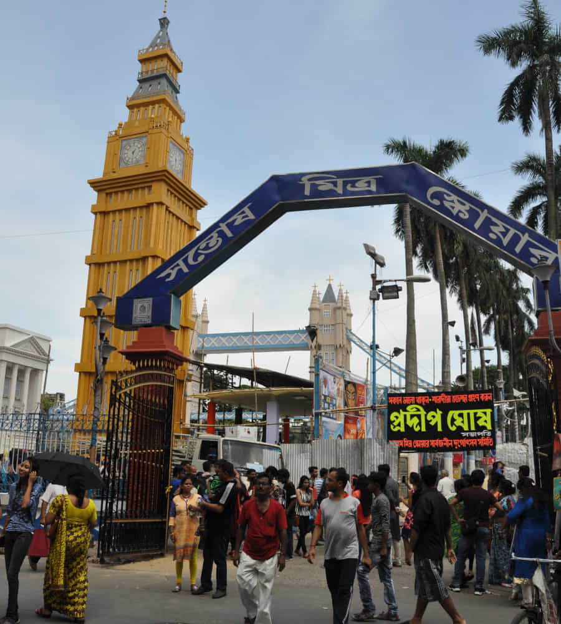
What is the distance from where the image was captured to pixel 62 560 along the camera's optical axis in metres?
6.42

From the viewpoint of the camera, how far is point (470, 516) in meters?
9.15

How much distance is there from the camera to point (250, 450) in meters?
16.9

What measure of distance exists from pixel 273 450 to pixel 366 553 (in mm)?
11462

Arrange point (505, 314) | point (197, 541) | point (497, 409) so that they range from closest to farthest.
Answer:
point (197, 541) → point (497, 409) → point (505, 314)

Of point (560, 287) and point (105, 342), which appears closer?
point (560, 287)

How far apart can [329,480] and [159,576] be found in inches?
163

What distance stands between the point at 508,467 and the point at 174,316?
16432 mm

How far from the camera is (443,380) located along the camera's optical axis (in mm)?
28812

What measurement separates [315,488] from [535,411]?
5.94 meters

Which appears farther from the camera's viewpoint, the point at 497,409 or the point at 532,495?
the point at 497,409

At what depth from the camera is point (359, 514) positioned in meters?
6.61

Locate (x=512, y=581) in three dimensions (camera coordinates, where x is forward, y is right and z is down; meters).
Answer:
(9.53, 3.50, 4.06)

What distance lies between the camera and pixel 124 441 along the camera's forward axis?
38.0 ft

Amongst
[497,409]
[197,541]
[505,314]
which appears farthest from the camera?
[505,314]

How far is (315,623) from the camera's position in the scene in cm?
685

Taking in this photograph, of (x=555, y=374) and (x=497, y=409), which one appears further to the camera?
(x=497, y=409)

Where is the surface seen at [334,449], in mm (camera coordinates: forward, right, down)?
(17359, 1483, 3781)

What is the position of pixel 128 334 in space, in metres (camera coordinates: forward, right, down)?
(32.69, -7.86, 1.18)

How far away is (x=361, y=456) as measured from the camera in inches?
659

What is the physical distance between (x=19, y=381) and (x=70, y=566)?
211ft

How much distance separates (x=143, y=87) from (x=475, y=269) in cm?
2275

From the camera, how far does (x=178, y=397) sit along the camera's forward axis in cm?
3256
